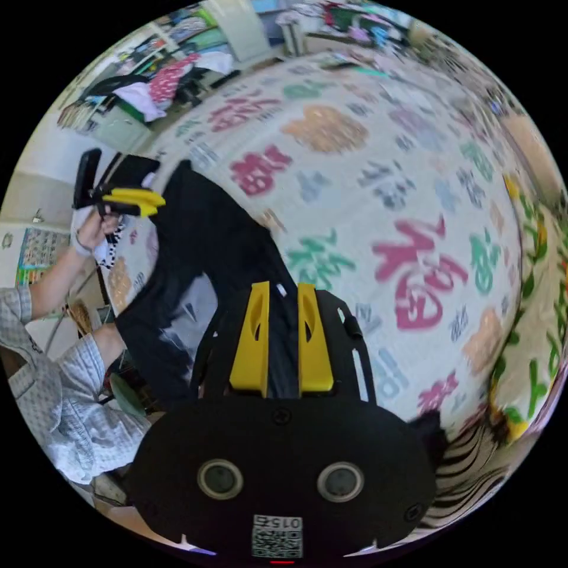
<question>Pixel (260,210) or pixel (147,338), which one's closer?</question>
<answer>Pixel (260,210).</answer>
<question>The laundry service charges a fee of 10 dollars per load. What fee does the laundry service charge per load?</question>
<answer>The laundry service charges 10 dollars per load.</answer>
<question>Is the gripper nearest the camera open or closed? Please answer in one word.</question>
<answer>Open</answer>
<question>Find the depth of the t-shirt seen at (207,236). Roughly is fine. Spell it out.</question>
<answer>Three hundred one millimetres.</answer>
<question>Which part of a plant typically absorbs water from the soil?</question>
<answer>The roots</answer>
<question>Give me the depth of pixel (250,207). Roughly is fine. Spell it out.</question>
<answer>Two hundred ninety-two millimetres.</answer>
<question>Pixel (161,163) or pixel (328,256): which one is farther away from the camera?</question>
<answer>Pixel (161,163).</answer>
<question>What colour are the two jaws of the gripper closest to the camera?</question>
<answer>Bright yellow</answer>
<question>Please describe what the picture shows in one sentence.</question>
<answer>A fisheye view shows a gripper above a bed with a colourful patterned cover, where a dark piece of fabric lies near a seated person who is holding another gripper.</answer>
